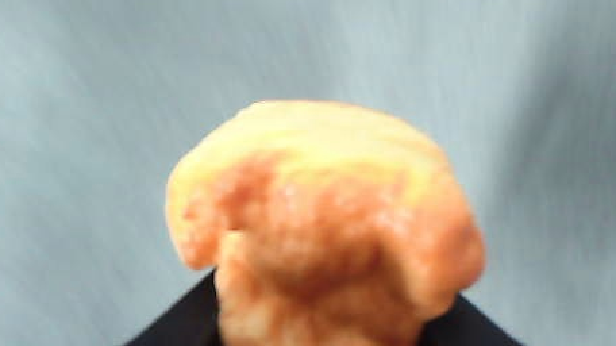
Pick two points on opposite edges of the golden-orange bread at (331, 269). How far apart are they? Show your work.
Real size ≈ 4.0 cm
Opposite edges: (218, 319), (470, 208)
Size in the image = √((470 − 218)² + (319 − 208)²) = 275 px
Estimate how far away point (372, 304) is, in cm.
8.2
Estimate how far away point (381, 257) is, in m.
0.08
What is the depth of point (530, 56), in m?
0.28
